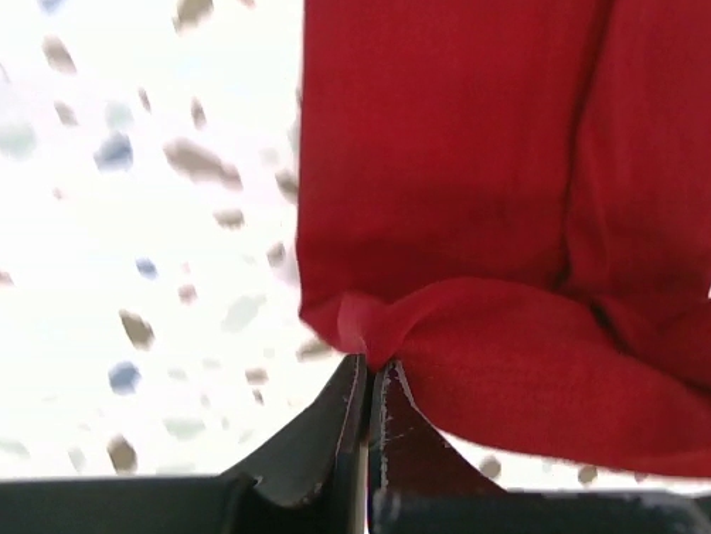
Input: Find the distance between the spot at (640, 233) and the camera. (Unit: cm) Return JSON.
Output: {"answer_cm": 26.4}
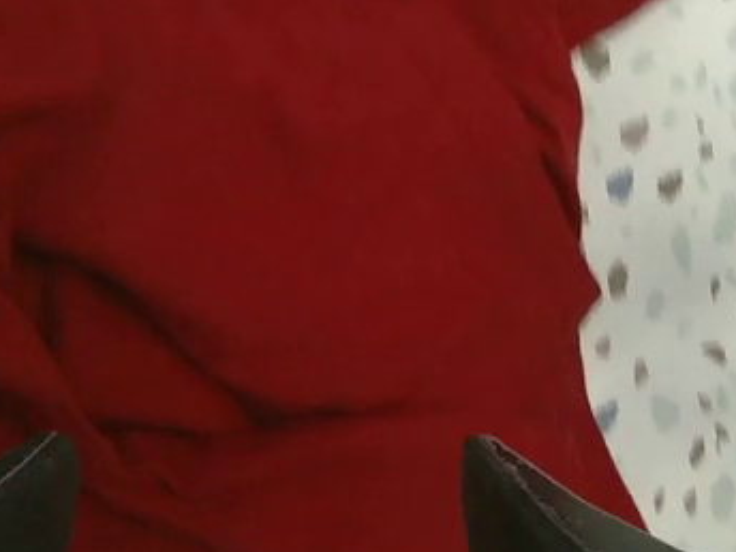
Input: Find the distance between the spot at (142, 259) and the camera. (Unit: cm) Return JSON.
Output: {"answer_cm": 23.5}
